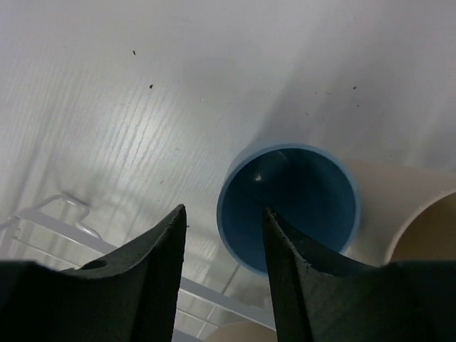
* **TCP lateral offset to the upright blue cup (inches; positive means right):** 2
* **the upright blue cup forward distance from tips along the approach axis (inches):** 2
